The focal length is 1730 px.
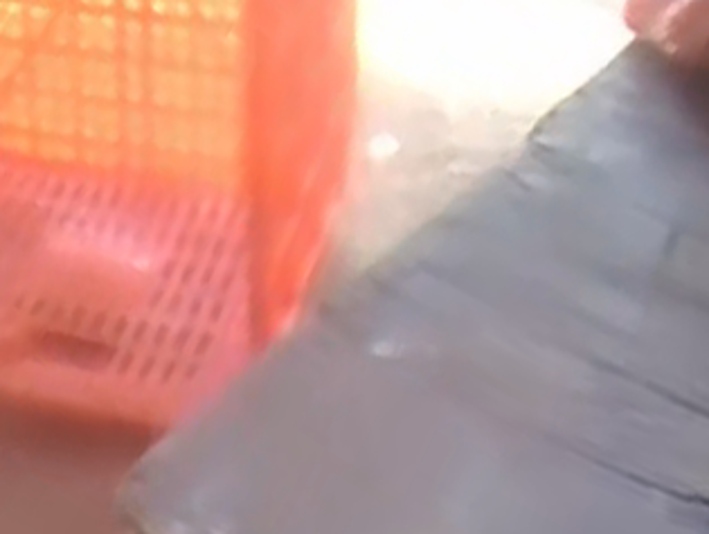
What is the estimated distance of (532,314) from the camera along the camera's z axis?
89.9cm

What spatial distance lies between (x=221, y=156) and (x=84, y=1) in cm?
15.3

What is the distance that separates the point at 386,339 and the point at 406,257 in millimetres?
65

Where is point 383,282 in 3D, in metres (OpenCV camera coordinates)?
(0.015, 0.008, 0.909)

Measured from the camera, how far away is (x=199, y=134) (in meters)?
1.247

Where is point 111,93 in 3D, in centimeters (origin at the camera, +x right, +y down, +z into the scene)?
(-17.5, -12.5, 123.7)

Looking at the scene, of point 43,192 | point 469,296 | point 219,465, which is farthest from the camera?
point 43,192

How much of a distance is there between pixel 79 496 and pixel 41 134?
29.3 centimetres

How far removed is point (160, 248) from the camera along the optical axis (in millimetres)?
1289

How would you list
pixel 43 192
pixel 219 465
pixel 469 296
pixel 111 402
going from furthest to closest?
pixel 43 192 → pixel 111 402 → pixel 469 296 → pixel 219 465

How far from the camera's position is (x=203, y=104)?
4.023 ft

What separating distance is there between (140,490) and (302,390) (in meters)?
0.093

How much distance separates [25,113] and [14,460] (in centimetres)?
27.8

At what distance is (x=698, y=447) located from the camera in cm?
84.3

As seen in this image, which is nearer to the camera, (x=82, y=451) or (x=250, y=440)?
(x=250, y=440)

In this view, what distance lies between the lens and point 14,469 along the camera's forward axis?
3.662 feet

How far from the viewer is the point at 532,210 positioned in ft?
3.095

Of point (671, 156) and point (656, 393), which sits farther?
point (671, 156)

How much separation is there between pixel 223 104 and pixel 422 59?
0.443 m

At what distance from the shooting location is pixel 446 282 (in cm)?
91.0

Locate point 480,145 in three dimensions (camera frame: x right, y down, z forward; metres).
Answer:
(0.098, -0.095, 1.366)

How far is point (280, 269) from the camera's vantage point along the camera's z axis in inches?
45.48

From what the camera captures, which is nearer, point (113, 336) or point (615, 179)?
point (615, 179)
